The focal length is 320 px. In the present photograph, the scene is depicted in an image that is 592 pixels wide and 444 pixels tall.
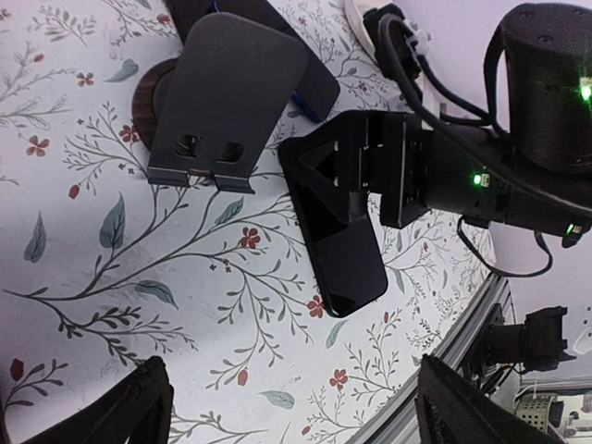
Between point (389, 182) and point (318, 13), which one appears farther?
point (318, 13)

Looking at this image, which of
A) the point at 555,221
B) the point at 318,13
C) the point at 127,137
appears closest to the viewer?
the point at 555,221

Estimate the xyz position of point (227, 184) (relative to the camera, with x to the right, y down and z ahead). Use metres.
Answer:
(-0.041, -0.021, 0.195)

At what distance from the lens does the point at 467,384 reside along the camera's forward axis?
0.070m

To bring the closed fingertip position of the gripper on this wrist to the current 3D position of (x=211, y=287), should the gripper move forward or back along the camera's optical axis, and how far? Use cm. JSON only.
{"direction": "forward", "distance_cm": 8.9}

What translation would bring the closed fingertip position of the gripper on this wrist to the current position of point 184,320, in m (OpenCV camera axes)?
(-0.062, 0.007, 0.073)

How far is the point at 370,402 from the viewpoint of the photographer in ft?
0.783

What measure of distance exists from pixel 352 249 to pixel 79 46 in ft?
0.849

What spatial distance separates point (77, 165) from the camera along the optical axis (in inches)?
5.80

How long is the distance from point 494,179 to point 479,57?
1.793 ft

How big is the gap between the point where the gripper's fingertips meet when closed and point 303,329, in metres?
0.126

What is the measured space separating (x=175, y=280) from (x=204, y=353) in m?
0.047

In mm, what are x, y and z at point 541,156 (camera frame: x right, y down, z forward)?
(109, -27, 107)

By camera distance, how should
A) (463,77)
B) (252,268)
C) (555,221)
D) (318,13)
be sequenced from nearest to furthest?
(555,221) → (252,268) → (318,13) → (463,77)

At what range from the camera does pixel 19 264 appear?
0.117m

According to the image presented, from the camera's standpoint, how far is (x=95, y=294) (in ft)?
0.459

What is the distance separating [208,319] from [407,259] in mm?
224

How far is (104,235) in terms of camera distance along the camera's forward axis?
0.150 meters

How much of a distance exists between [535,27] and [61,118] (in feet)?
0.795

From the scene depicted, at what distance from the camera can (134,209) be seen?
0.540ft

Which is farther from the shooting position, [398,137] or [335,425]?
[335,425]

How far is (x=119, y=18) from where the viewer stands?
0.179 meters

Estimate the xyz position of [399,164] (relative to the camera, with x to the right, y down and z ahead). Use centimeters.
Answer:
(5.6, -2.8, 15.9)

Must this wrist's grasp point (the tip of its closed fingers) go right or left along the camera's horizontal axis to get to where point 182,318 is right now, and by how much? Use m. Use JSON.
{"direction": "left", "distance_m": 0.063}

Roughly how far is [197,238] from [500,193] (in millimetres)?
176

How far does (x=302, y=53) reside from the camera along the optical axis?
0.503ft

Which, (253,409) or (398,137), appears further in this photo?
(253,409)
